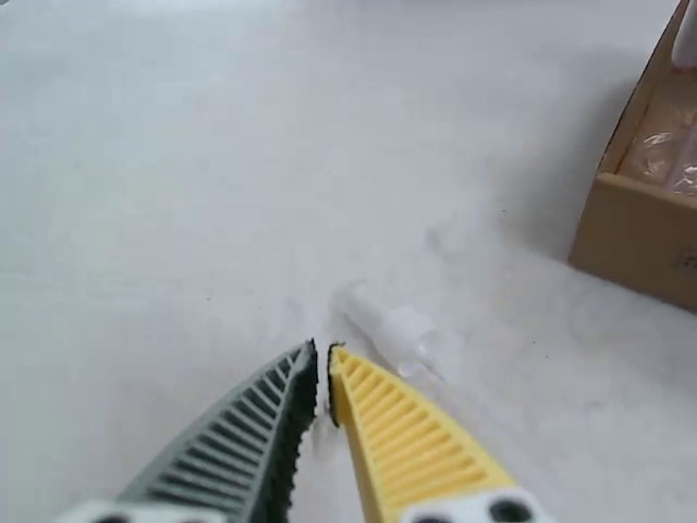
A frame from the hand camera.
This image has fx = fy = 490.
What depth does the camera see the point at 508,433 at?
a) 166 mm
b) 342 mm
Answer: a
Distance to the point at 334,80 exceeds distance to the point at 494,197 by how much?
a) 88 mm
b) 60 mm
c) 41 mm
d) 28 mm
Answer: b
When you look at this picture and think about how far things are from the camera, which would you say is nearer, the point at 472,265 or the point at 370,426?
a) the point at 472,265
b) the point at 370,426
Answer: b
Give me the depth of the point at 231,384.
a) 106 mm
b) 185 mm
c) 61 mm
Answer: b
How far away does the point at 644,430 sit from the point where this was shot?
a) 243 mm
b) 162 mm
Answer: b
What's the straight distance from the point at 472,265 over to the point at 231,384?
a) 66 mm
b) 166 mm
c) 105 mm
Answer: c
